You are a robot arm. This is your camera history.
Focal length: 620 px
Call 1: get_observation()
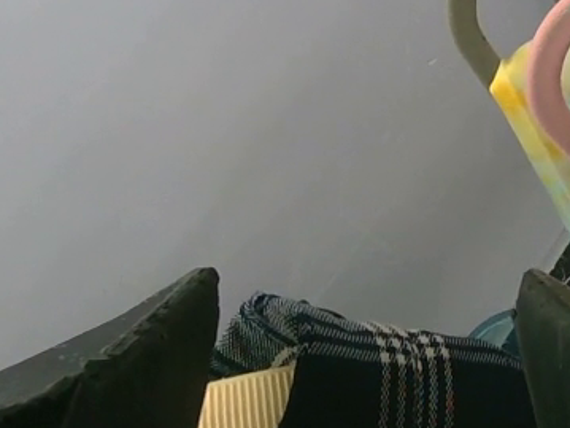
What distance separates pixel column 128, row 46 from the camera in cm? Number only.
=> 59.8
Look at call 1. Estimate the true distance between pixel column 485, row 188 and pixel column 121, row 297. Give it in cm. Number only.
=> 44.2
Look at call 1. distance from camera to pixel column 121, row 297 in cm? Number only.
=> 64.8
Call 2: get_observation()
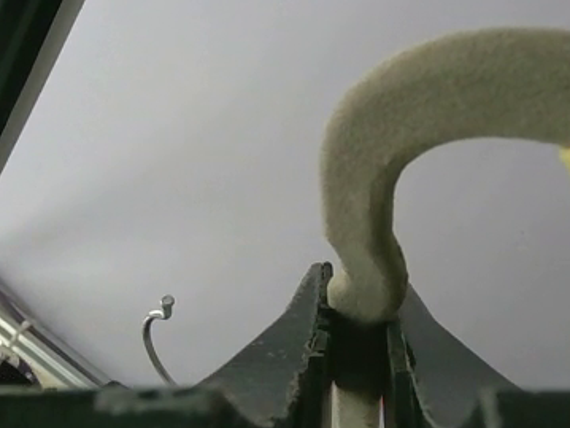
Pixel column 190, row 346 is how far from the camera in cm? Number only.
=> 73.1
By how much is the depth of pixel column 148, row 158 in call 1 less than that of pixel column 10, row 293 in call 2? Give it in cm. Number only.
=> 17.7
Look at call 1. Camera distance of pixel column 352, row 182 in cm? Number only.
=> 70.1
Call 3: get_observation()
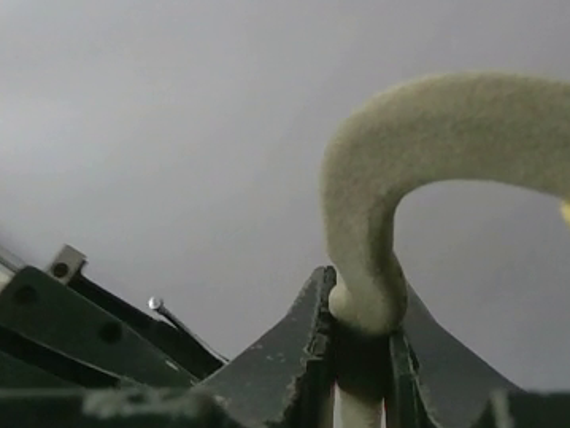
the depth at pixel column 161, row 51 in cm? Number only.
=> 56.9
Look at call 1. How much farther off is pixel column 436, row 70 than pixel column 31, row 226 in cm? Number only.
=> 9.9
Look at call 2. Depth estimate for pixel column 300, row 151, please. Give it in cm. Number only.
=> 62.5
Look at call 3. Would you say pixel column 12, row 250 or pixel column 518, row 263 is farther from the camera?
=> pixel column 12, row 250
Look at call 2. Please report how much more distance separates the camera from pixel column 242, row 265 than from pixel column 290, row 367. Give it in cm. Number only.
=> 59.4
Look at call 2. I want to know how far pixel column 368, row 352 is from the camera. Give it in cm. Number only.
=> 12.2
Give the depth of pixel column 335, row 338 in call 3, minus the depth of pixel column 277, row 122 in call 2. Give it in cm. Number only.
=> -50.6
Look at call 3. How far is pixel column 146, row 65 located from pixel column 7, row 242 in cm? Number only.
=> 26.7
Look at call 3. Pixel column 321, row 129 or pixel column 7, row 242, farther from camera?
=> pixel column 7, row 242
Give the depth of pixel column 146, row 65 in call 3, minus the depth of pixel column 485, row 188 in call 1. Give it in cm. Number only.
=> -18.0
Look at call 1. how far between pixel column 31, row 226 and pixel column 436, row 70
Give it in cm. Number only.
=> 45.5
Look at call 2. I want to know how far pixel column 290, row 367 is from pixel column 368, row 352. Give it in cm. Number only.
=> 3.8
